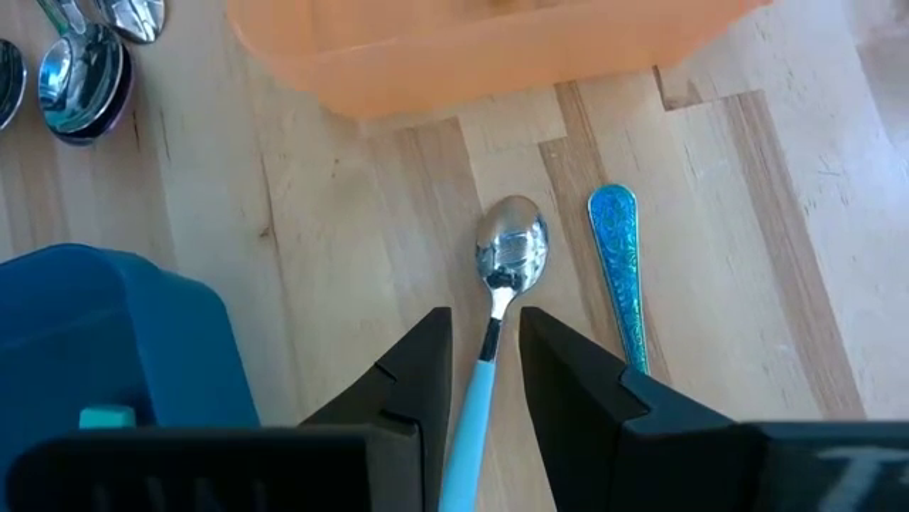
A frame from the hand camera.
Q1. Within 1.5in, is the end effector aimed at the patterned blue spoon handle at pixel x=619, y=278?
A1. No.

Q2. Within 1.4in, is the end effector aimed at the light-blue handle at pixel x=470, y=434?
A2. No.

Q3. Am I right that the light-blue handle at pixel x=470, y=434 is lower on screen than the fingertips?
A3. Yes.

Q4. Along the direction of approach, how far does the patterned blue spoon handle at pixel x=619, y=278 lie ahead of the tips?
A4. Roughly 7.9cm.

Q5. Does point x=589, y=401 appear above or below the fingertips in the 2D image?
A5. Below.

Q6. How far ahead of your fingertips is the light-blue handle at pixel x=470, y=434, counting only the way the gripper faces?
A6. Roughly 5.1cm.

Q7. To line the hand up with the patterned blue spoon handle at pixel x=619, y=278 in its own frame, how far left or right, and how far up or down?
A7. Right: 5.8cm / down: 2.1cm.

